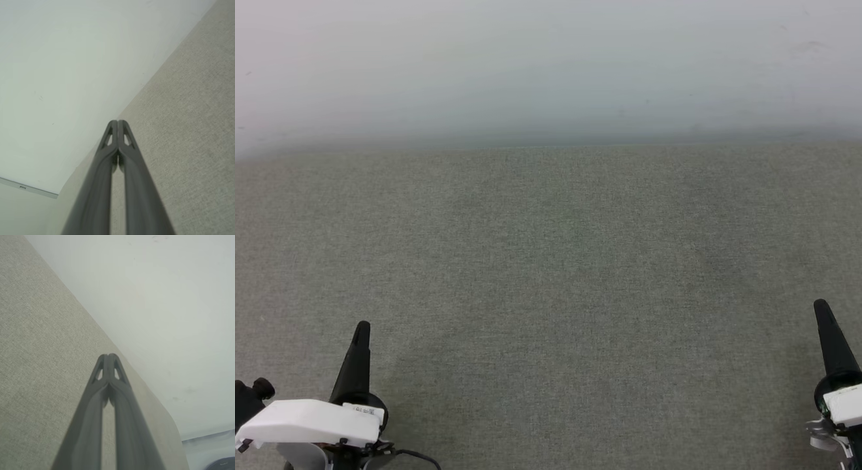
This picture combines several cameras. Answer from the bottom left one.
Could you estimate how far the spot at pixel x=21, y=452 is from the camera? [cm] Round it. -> Approximately 15 centimetres
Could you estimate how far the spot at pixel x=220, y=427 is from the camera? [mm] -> Approximately 1048 millimetres
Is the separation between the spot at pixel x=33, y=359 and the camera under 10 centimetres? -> No
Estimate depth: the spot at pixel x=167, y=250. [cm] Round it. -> Approximately 48 centimetres
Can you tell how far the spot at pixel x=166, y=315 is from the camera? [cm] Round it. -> Approximately 61 centimetres
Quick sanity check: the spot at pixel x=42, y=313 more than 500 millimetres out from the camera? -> No
